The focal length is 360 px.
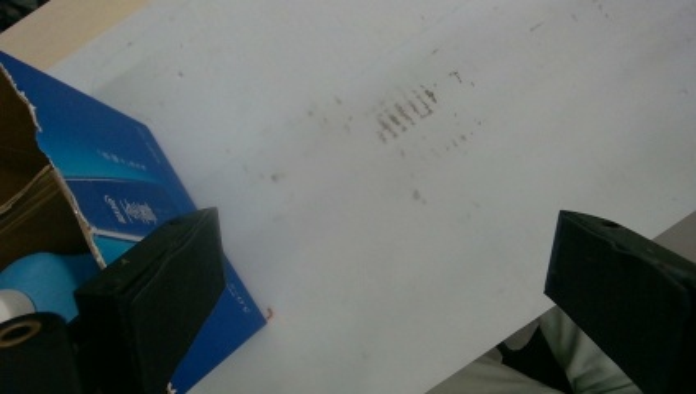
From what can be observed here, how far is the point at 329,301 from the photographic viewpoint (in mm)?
352

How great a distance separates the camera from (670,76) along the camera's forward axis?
1.156ft

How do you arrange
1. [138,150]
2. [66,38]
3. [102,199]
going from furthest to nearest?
[66,38], [138,150], [102,199]

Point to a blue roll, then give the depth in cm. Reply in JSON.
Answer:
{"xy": [46, 274], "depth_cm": 20.0}

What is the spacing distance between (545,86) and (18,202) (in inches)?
17.25

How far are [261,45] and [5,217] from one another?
26.7cm

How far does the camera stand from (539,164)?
1.157ft

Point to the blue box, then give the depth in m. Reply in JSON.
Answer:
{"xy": [123, 192], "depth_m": 0.258}

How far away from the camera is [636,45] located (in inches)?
14.04

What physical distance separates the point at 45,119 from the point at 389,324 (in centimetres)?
31.6

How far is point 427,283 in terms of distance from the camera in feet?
1.144

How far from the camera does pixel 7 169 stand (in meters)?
0.305

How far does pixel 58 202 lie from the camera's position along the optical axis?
23.5 cm

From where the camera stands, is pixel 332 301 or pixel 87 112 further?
pixel 332 301

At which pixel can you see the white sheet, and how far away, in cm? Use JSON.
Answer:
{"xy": [394, 214], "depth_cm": 35.6}

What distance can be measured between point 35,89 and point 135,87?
15.8 cm

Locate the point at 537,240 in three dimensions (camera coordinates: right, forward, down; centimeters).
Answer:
(18.5, 34.7, 4.2)

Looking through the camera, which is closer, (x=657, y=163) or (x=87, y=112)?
(x=87, y=112)

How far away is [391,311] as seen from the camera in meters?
0.348

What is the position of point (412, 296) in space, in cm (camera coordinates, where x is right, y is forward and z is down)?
(6.3, 34.8, 9.7)
